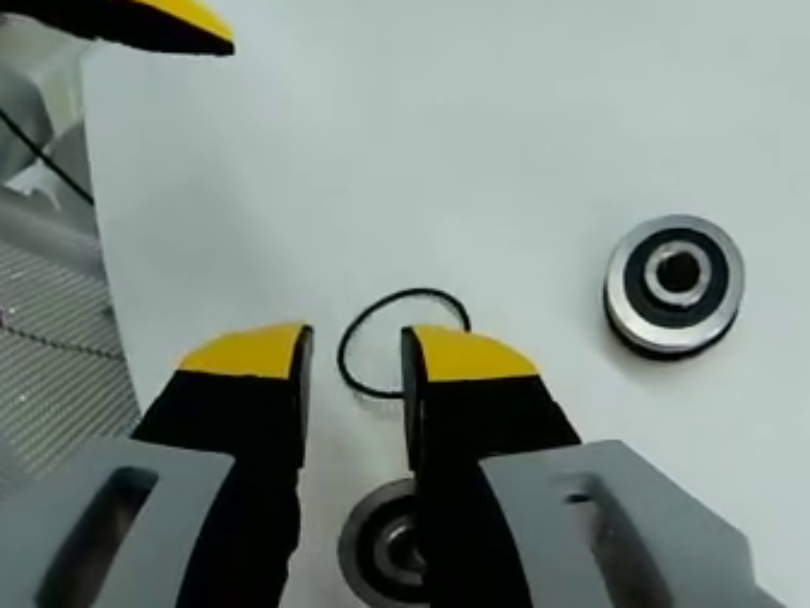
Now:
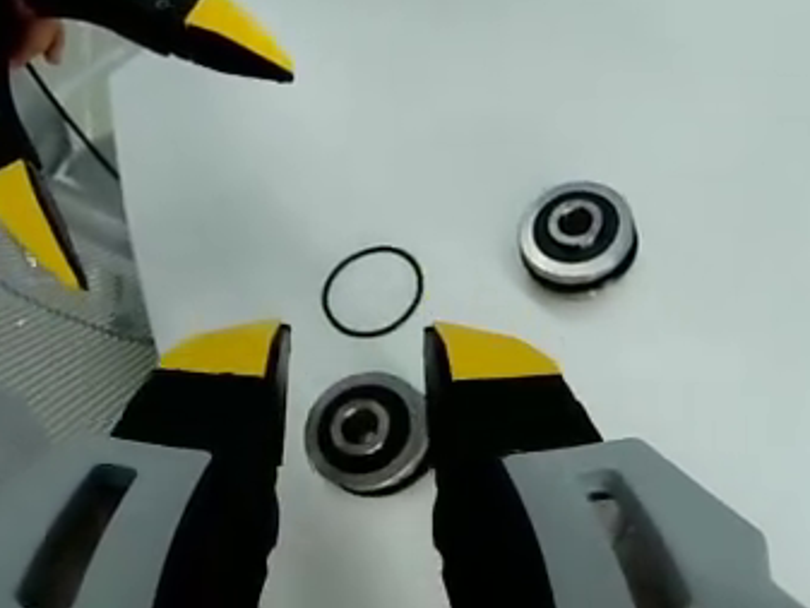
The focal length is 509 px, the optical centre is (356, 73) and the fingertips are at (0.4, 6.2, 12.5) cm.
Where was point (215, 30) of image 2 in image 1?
[143, 1]
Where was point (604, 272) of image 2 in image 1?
[704, 338]
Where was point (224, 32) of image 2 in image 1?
[155, 3]
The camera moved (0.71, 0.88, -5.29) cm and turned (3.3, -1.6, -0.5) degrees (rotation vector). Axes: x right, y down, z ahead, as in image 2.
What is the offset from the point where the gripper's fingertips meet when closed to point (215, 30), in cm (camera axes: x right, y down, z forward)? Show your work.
In image 1: (143, 1)
Lens distortion: too large to triangulate
Estimated depth ≈ 19.1 cm
Right of the camera ≈ -5.5 cm
Down from the camera ≈ -1.7 cm
Offset = (right, down, depth) - fingertips = (-5.5, -1.7, 19.1) - (0.4, 6.2, 12.5) = (-5.9, -7.9, 6.6) cm
Is that point where the fingertips would close? no
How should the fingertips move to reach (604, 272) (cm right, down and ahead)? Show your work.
In image 1: (704, 338)
Lens distortion: too large to triangulate
Estimated depth ≈ 14.3 cm
Right of the camera ≈ 8.1 cm
Down from the camera ≈ 6.5 cm
Offset = (right, down, depth) - fingertips = (8.1, 6.5, 14.3) - (0.4, 6.2, 12.5) = (7.7, 0.3, 1.8) cm
Is that point where the fingertips would close? no
